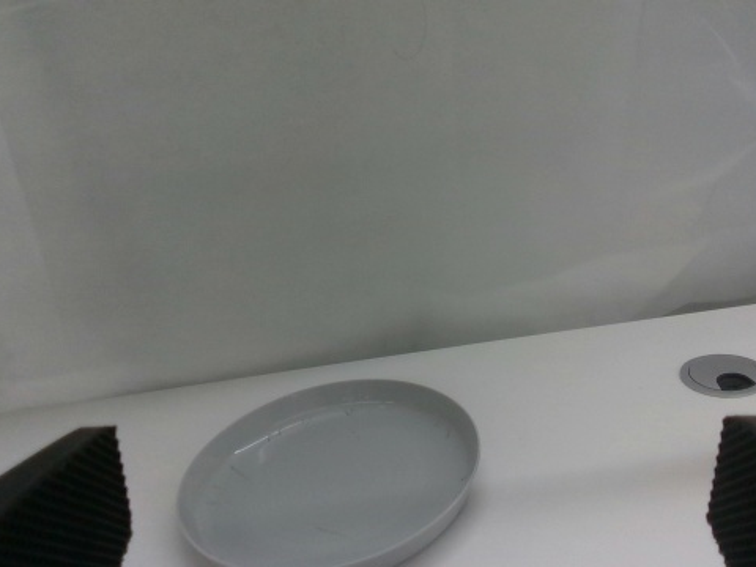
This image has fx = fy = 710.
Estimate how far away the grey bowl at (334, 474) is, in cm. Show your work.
Actual size ~ 18.3 cm
Edge pixels: (186, 473), (474, 473)
Size in pixels = 474 - 186 = 288 px
Depth = focal length * actual size / size in pixels = 710 * 18.3 / 288 = 45.1 cm
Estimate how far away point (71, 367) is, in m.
0.60
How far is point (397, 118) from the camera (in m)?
0.55
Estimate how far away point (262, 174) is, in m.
0.56
